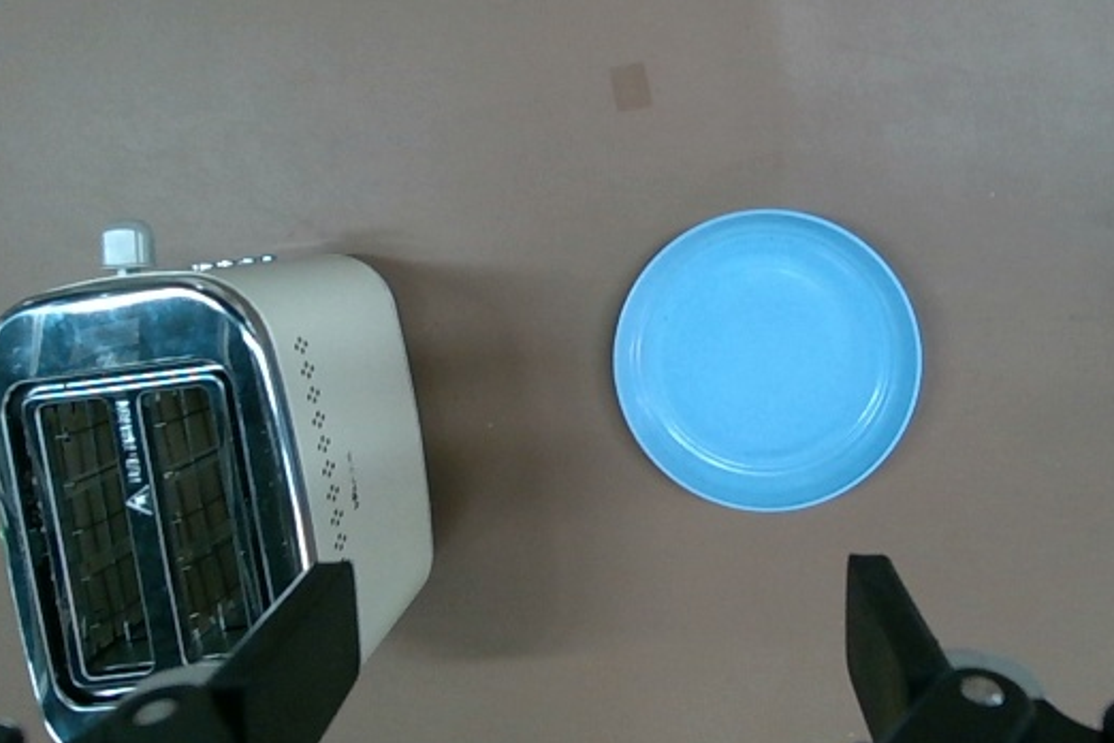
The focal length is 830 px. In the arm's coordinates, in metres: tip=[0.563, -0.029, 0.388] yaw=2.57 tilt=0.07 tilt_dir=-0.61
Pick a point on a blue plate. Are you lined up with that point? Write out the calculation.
Blue plate: pixel (769, 351)
Going straight down, the gripper lands at: (686, 306)
Offset right in the picture ~ 0.054 m
Offset up in the picture ~ -0.032 m
Picture right, in the arm's axes = (cos(yaw), sin(yaw)) = (cos(2.57), sin(2.57)) = (-0.841, 0.541)
Picture up, in the arm's axes = (-sin(yaw), cos(yaw)) = (-0.541, -0.841)
Move = offset right * picture right + offset up * picture up = 0.054 * (-0.841, 0.541) + (-0.032) * (-0.541, -0.841) = (-0.028, 0.056) m
New position = tip + move = (0.563, -0.029) + (-0.028, 0.056) = (0.535, 0.027) m
Length of the move = sqrt((-0.028)**2 + 0.056**2) = 0.063 m
Lined up (within 0.02 m)? 0.063 >= 0.02, so no
